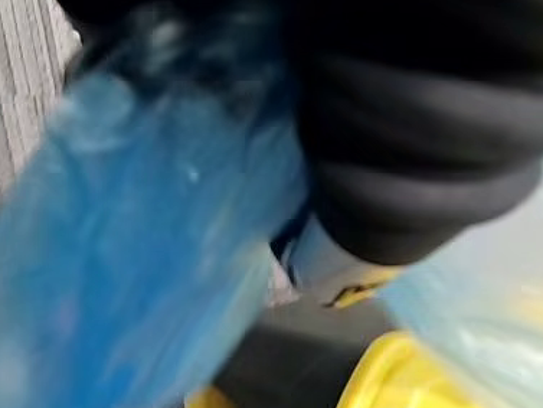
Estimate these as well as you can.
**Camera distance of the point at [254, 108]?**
Roughly 3.3 in.

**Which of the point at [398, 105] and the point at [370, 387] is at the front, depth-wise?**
Looks like the point at [398, 105].

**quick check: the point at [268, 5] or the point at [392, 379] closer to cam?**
Closer: the point at [268, 5]

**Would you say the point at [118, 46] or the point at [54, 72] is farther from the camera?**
It would be the point at [54, 72].

